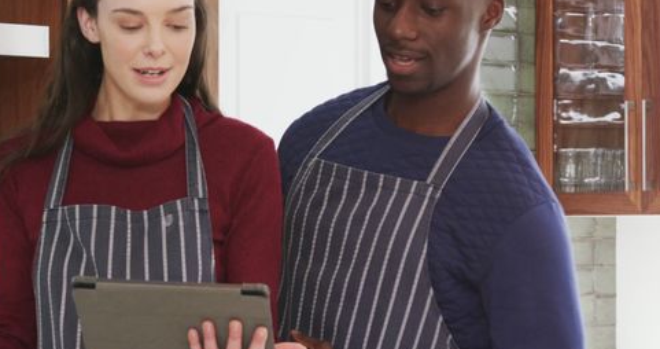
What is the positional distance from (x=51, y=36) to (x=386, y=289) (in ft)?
4.89

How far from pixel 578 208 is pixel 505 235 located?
7.89 ft

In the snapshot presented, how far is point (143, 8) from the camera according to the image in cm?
240

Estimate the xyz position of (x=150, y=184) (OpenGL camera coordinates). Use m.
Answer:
(-0.25, -0.01, -2.40)

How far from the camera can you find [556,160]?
4872 millimetres

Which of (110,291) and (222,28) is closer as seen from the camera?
(110,291)

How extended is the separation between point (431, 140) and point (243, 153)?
0.28 metres

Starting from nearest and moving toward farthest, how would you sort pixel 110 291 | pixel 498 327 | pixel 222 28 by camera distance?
pixel 110 291 → pixel 498 327 → pixel 222 28

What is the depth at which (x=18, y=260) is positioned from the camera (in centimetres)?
245

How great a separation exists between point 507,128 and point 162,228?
20.4 inches

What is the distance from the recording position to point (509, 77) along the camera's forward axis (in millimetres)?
4992

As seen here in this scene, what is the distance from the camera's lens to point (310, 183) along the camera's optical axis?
2.61 meters

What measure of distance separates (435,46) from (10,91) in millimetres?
1599

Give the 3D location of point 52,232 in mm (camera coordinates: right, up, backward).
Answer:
(-377, -79, -2374)

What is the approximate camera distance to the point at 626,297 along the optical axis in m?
5.16

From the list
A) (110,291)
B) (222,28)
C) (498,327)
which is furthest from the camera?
(222,28)

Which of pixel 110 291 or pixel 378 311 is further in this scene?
pixel 378 311

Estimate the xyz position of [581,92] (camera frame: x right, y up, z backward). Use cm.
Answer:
(68, 22, -477)

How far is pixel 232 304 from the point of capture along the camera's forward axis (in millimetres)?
1991

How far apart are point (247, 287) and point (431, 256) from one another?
21.9 inches

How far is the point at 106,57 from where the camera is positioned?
7.95ft

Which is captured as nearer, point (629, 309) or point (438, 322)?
point (438, 322)

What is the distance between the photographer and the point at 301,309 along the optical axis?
2.56 m
